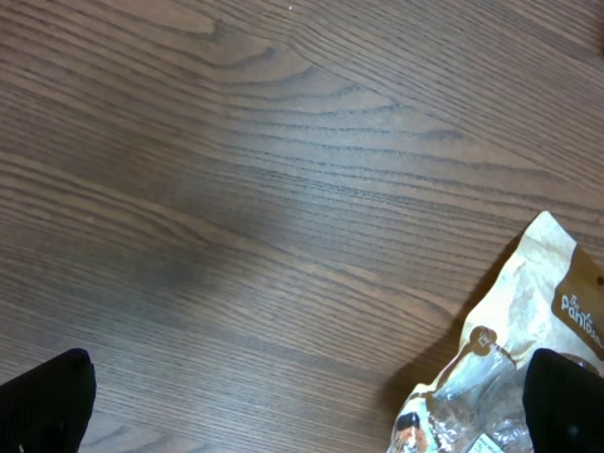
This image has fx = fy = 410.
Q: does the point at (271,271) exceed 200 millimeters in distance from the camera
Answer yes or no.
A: yes
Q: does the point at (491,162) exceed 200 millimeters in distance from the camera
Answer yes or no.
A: yes
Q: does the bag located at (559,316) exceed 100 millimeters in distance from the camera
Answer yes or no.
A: yes
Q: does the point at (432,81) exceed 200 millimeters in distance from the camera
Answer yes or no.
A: yes
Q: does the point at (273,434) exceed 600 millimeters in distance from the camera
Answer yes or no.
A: no
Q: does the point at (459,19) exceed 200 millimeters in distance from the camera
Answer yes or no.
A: yes
